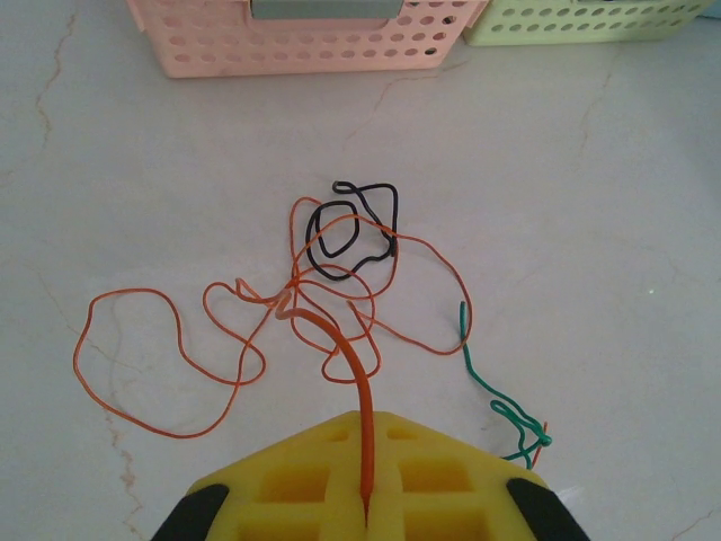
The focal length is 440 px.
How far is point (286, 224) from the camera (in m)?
0.279
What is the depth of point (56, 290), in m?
0.246
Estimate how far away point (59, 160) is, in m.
0.261
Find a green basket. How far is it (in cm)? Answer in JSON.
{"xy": [509, 21], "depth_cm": 30.7}
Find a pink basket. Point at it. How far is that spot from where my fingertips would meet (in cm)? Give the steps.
Where the fingertips would meet: pixel (368, 435), depth ≈ 9.4 cm
Pink basket: pixel (201, 38), depth ≈ 24.8 cm
Forward = object depth − fingertip depth = 24.8 − 9.4 = 15.4 cm
Right of the fingertips ≈ -9.2 cm
Down from the fingertips ≈ -16.5 cm
Total distance = √(forward² + right² + down²) = √(15.4² + (-9.2)² + (-16.5)²) = 24.4 cm
